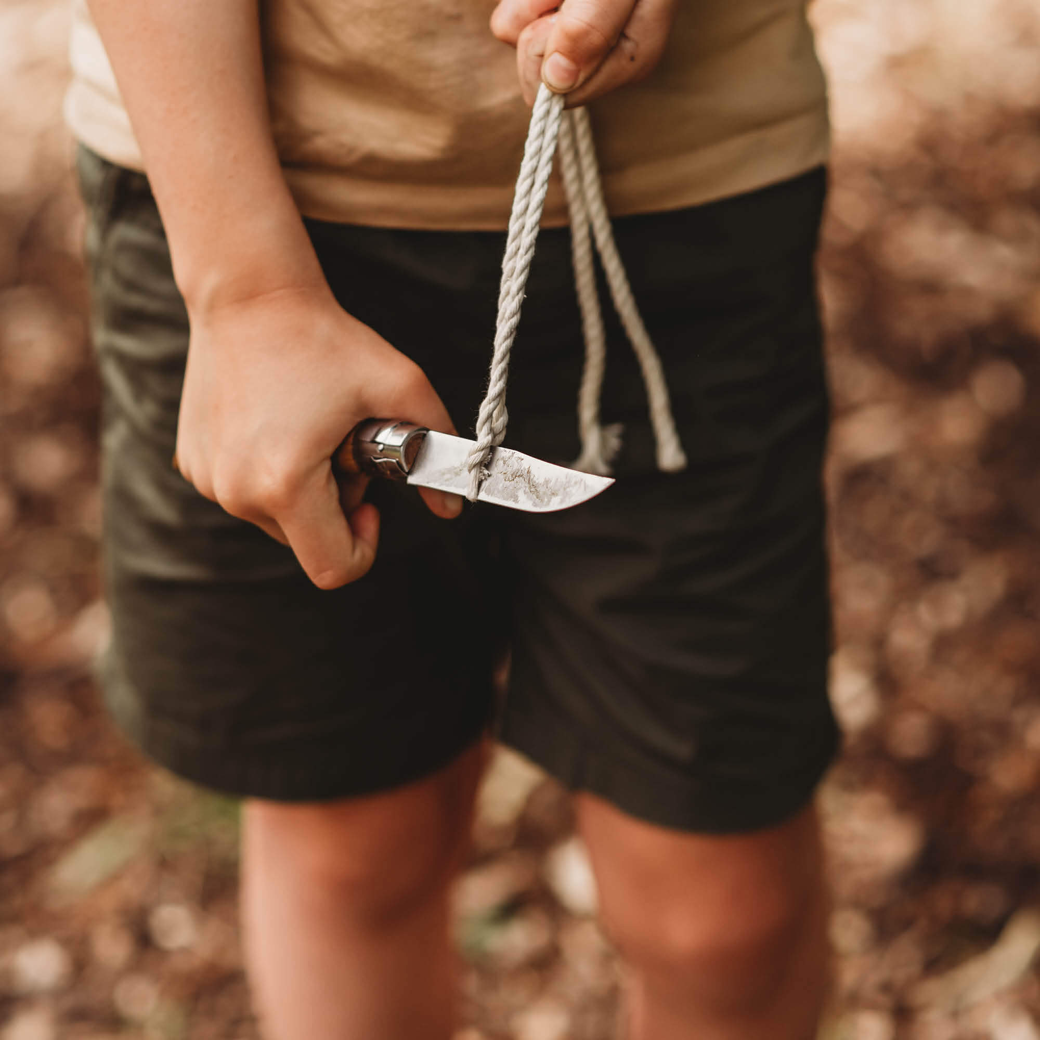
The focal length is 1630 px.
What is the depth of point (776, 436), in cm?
65.0
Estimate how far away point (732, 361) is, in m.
0.640
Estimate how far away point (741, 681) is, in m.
0.659
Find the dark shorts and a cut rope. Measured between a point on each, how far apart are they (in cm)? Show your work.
Dark shorts: at (568, 592), depth ≈ 66.7 cm
Cut rope: at (587, 293), depth ≈ 61.2 cm
Offset in the image plane ≈ 11.5 cm
Depth offset = 66.7 - 61.2 = 5.5 cm
Total distance = √(offset in the image plane² + depth offset²) = √(11.5² + 5.5²) = 12.7 cm
